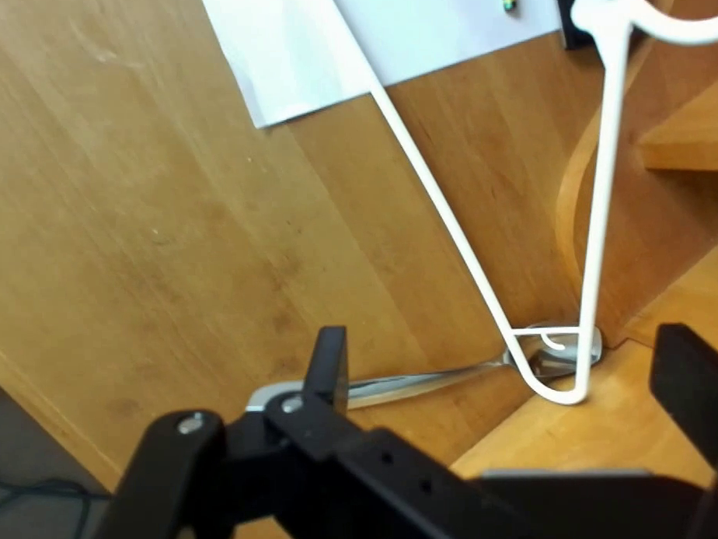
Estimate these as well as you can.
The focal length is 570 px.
### Measure how far point (141,495) and the metal spoon located at (433,381) are from each other. Use a full sentence.
The segment joining point (141,495) and the metal spoon located at (433,381) has a length of 268 mm.

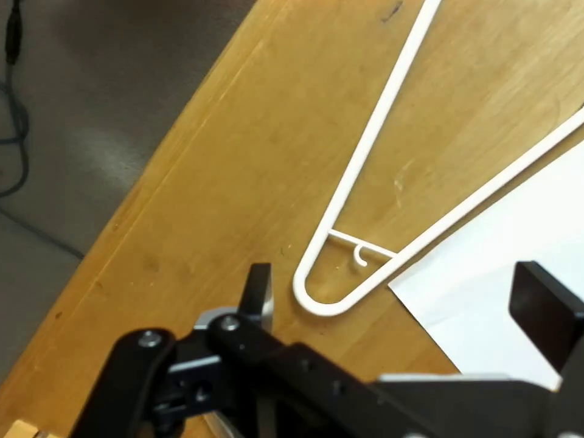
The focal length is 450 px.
### Measure how far point (371,314) and point (304,332) are from each other. Use a full sentence.
The segment joining point (371,314) and point (304,332) has a length of 50 mm.

